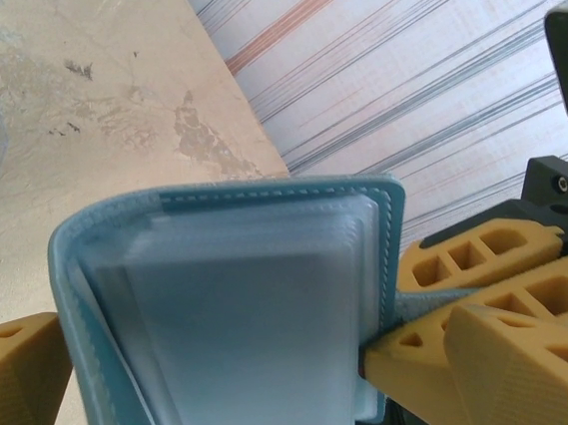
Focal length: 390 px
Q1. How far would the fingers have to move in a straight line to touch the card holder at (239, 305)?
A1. Around 10 mm, I'd say.

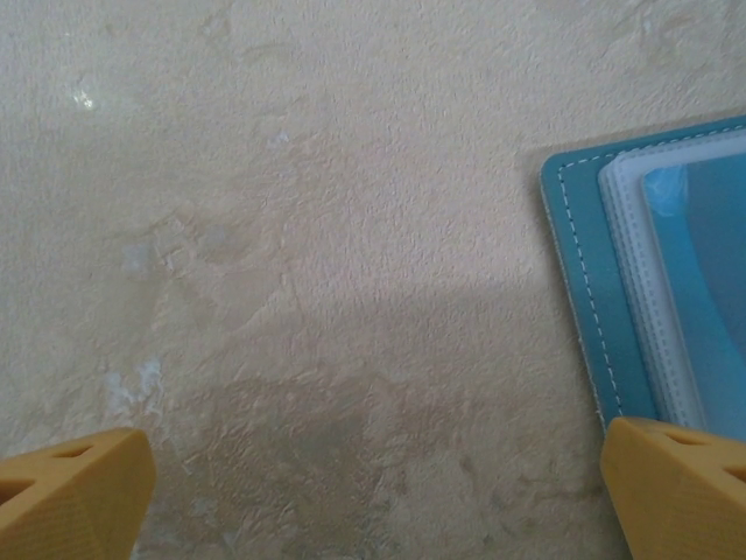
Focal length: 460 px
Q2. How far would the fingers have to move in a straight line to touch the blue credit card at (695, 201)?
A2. Around 85 mm, I'd say.

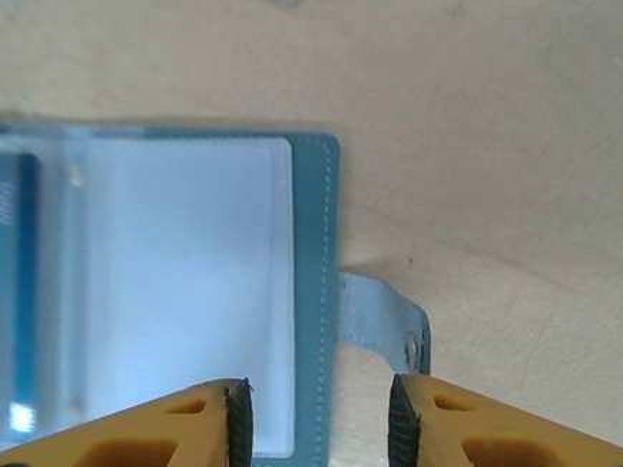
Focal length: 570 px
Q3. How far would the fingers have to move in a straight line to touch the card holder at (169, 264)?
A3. Around 88 mm, I'd say.

